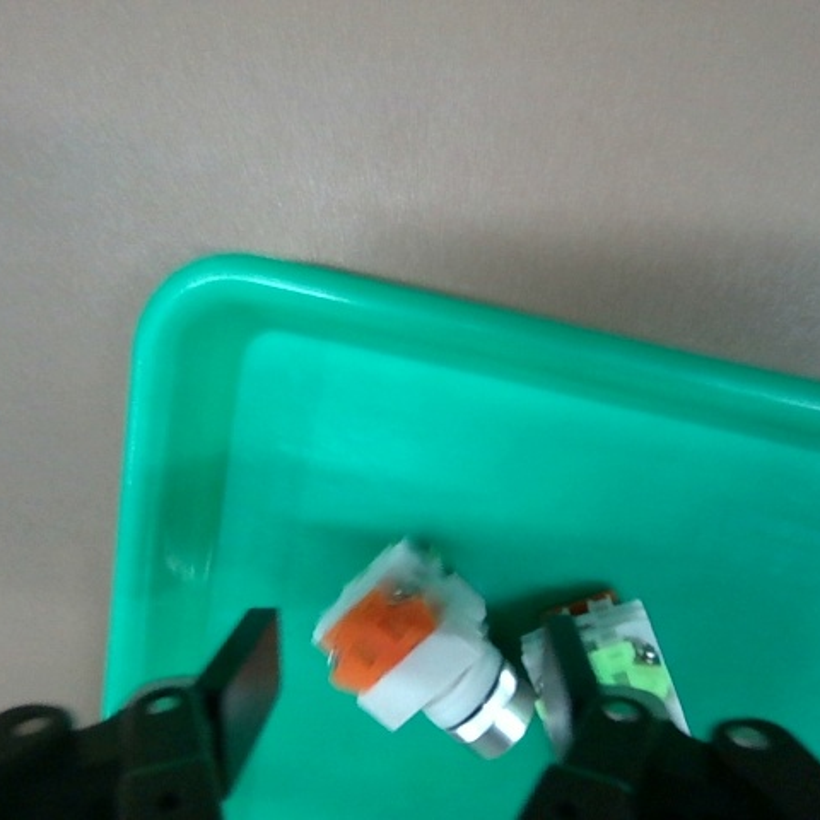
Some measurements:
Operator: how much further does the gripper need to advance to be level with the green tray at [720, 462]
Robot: Roughly 3.0cm
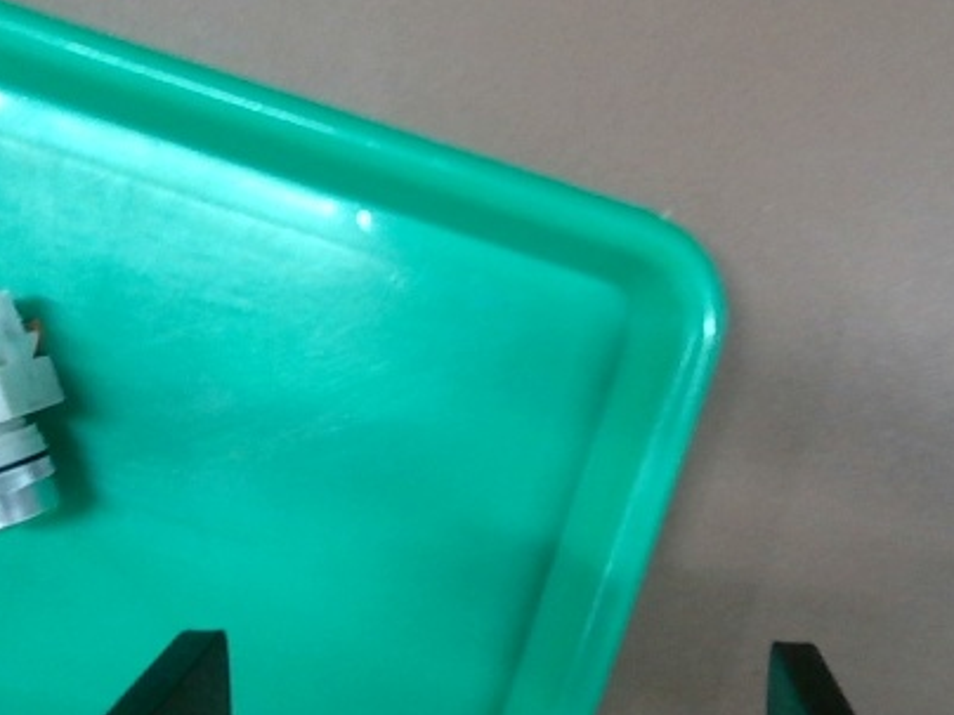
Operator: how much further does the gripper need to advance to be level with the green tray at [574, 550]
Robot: Roughly 10.1cm
